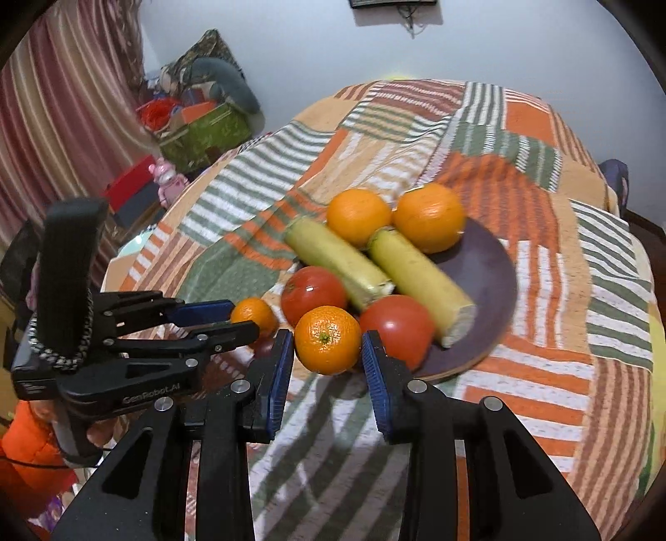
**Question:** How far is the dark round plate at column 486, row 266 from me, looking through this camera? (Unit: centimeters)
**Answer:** 19.3 centimeters

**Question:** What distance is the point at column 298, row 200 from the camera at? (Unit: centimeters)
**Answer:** 32.0 centimeters

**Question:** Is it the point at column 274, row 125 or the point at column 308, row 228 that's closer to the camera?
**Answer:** the point at column 308, row 228

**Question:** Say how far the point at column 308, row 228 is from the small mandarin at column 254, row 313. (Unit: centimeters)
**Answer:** 8.4 centimeters

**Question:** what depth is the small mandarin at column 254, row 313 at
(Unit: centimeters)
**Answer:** 19.4 centimeters

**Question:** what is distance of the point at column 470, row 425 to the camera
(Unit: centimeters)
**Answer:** 6.1 centimeters

